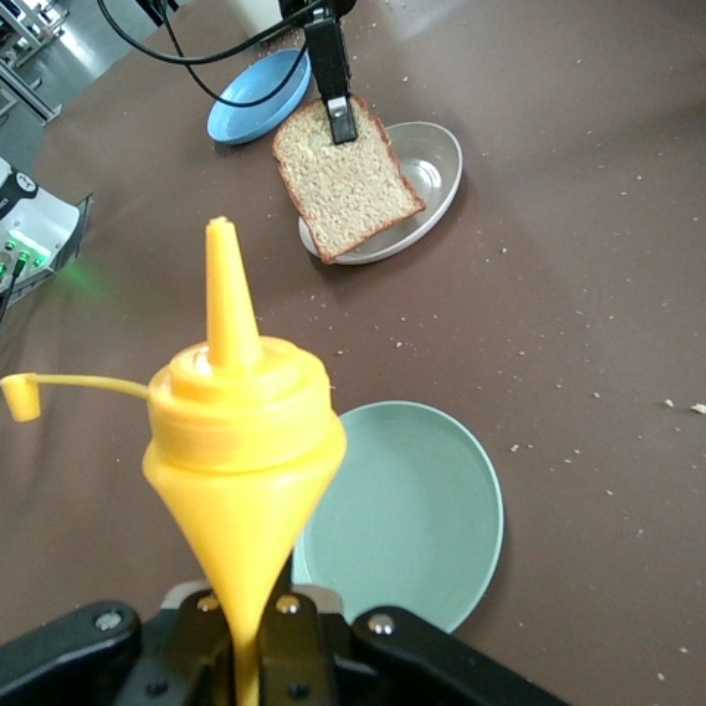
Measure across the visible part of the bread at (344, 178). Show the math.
Physical size ≈ 16.1 cm
Edge pixels: (305, 104), (374, 234)
Size in pixels = √((374 - 305)² + (234 - 104)²) = 147 px
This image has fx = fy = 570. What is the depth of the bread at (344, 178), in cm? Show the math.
Depth = focal length × physical size / size in pixels = 570 × 16.1 / 147 = 62.4 cm
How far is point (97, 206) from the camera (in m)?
1.092
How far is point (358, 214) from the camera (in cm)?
59.7
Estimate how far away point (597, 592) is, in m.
0.359
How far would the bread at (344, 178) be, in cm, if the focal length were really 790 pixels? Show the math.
Depth = focal length × physical size / size in pixels = 790 × 16.1 / 147 = 86.5 cm
